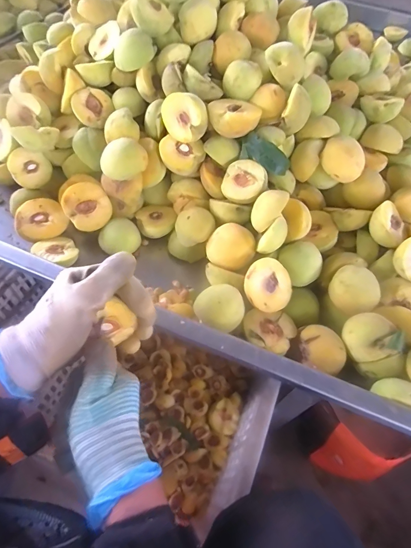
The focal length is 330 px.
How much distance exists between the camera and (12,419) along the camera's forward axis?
0.998 ft

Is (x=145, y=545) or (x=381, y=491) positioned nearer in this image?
(x=145, y=545)

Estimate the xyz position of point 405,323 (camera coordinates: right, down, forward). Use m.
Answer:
(0.236, 0.058, 0.392)

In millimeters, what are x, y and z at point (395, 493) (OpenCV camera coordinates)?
(418, 483, 730)

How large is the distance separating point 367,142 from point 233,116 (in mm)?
223

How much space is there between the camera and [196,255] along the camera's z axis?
1.542 ft

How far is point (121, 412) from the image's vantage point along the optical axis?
0.282m

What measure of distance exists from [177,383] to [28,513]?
1.171 ft

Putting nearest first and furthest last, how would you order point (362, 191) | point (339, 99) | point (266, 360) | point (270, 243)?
point (266, 360) → point (270, 243) → point (362, 191) → point (339, 99)

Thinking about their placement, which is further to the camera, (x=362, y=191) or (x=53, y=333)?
(x=362, y=191)

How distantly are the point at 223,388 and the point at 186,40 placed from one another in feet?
1.995

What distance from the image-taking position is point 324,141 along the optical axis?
0.449 metres

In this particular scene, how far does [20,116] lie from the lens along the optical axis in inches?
19.56

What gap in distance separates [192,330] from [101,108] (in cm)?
36.2

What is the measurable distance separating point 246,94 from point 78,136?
247 mm

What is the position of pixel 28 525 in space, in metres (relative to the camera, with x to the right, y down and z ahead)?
(-0.166, 0.236, 0.311)

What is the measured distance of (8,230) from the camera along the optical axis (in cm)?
48.5

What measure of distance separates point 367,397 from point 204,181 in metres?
0.326

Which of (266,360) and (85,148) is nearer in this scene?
(266,360)

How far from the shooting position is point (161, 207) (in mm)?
499

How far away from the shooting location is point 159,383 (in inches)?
25.92

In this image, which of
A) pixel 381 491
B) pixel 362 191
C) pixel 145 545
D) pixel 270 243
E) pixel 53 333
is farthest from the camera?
pixel 381 491

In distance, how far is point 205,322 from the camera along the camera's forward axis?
0.381 metres
